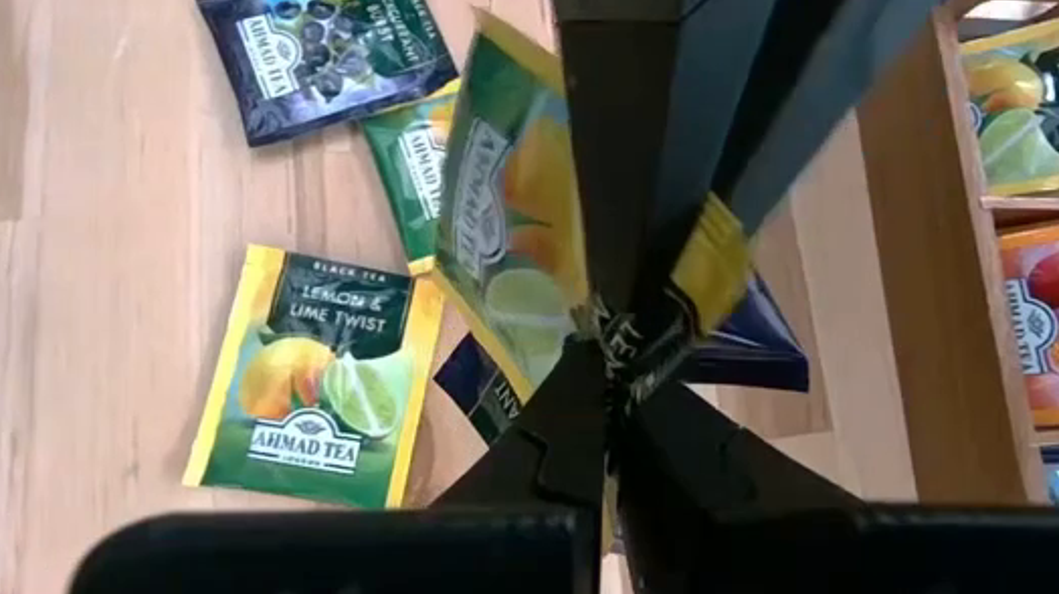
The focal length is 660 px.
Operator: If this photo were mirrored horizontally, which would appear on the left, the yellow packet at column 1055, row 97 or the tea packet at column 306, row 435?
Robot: the yellow packet
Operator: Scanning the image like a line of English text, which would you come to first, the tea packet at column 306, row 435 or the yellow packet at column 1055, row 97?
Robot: the tea packet
